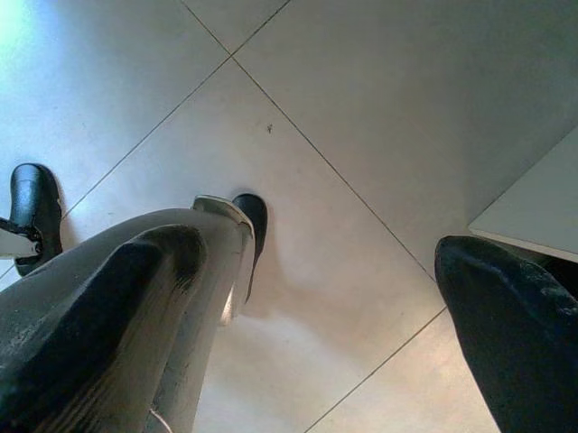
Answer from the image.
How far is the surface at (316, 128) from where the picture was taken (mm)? Approximately 620 millimetres.
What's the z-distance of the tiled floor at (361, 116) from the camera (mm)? I'd say 624 millimetres.
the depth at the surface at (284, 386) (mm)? Estimated at 696 millimetres.
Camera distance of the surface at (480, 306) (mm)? Maybe 79 millimetres.
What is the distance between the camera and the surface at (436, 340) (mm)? Somewhere near 694 millimetres.
